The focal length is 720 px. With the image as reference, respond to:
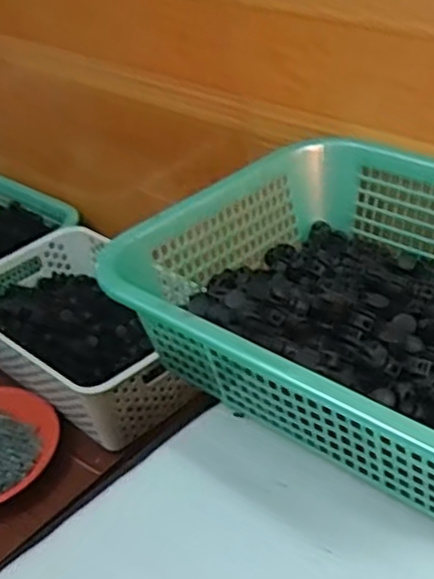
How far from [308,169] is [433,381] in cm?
31.4

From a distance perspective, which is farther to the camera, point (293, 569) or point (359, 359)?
point (359, 359)

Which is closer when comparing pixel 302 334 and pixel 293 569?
pixel 293 569

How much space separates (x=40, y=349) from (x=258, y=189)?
34.4cm

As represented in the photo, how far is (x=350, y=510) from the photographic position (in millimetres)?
457

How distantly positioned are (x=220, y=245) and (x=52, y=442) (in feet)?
1.122

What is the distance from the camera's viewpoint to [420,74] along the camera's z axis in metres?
0.644

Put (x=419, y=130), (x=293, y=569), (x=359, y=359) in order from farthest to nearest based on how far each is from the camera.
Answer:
(x=419, y=130), (x=359, y=359), (x=293, y=569)

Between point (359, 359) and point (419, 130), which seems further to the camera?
point (419, 130)

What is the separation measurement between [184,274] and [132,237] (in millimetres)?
64

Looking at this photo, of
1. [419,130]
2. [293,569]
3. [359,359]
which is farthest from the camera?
[419,130]

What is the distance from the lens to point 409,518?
1.457 ft

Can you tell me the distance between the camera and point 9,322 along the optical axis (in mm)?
905

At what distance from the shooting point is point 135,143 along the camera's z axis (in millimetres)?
1326

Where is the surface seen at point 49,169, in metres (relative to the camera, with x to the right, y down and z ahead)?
(-0.273, -0.189, 1.275)

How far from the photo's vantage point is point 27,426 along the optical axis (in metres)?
0.861

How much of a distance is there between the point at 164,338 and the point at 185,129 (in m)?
0.807

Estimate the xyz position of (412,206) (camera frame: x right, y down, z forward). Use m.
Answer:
(0.180, -0.073, 0.674)

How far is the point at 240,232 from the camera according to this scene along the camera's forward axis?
0.654m

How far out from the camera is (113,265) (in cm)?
55.8

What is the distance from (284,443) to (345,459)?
0.184 ft

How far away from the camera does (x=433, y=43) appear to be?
2.033 ft

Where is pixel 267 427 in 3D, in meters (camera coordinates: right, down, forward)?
(0.037, 0.102, 0.520)
